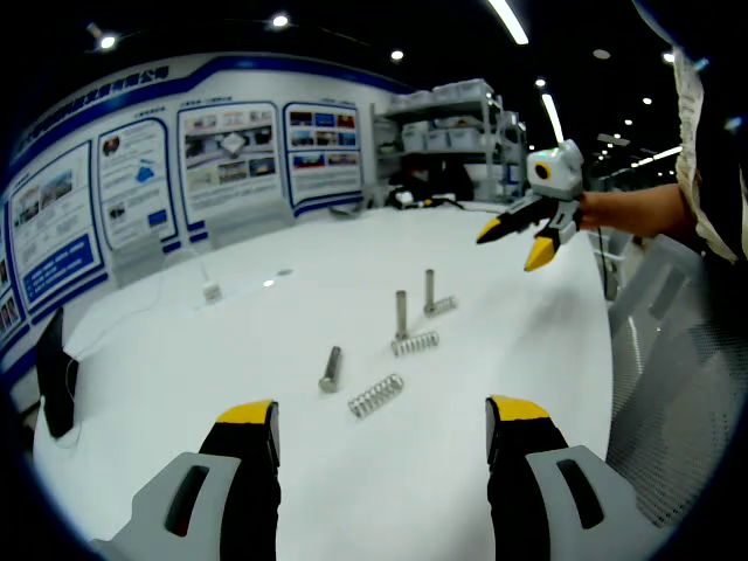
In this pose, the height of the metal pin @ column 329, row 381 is 2 cm.
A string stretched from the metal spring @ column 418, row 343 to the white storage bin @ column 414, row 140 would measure 286 cm.
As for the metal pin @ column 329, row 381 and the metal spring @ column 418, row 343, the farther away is the metal spring.
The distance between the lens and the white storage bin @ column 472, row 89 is 174 cm.
